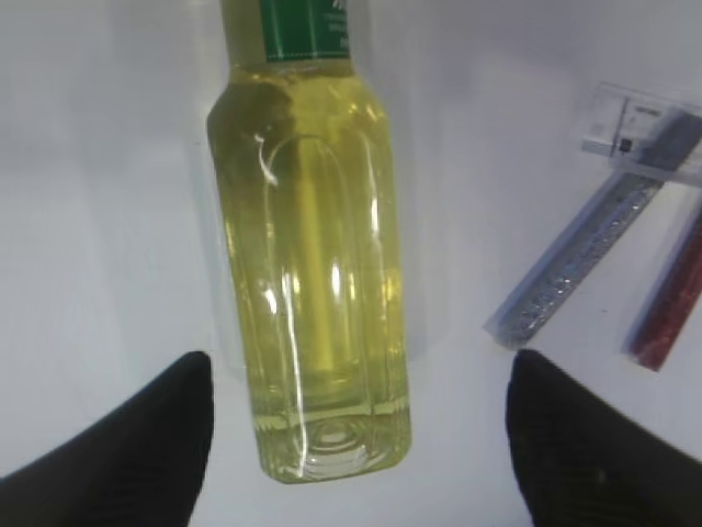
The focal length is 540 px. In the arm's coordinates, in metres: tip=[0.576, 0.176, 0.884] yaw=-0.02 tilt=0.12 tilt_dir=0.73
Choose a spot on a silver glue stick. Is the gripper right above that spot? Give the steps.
Silver glue stick: pixel (581, 258)
Spot straight below the gripper: (342, 288)
Offset right in the image ≈ 0.111 m
Offset up in the image ≈ -0.008 m (as if seen from straight overhead; perspective puts the point's pixel above the landing spot)
Image right, in the arm's axes = (cos(yaw), sin(yaw)) = (cos(-0.02), sin(-0.02)) = (1.000, -0.020)
Image up, in the arm's axes = (-sin(yaw), cos(yaw)) = (0.020, 1.000)
Move = offset right × image right + offset up × image up = 0.111 × (1.000, -0.020) + (-0.008) × (0.020, 1.000) = (0.111, -0.010) m
Goal = tip + move = (0.576, 0.176) + (0.111, -0.010) = (0.687, 0.166) m
Length of the move = √(0.111² + (-0.010)²) = 0.111 m
Lined up (within 0.02 m)? 0.111 ≥ 0.02, so no
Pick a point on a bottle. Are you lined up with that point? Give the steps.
Bottle: pixel (309, 265)
Spot straight below the gripper: (342, 288)
Offset right in the image ≈ -0.011 m
Offset up in the image ≈ 0.009 m
Image right, in the arm's axes = (cos(yaw), sin(yaw)) = (cos(-0.02), sin(-0.02)) = (1.000, -0.020)
Image up, in the arm's axes = (-sin(yaw), cos(yaw)) = (0.020, 1.000)
Move = offset right × image right + offset up × image up = -0.011 × (1.000, -0.020) + 0.009 × (0.020, 1.000) = (-0.011, 0.009) m
Goal = tip + move = (0.576, 0.176) + (-0.011, 0.009) = (0.565, 0.185) m
Length of the move = √((-0.011)² + 0.009²) = 0.014 m
Lined up (within 0.02 m)? 0.014 < 0.02, so yes
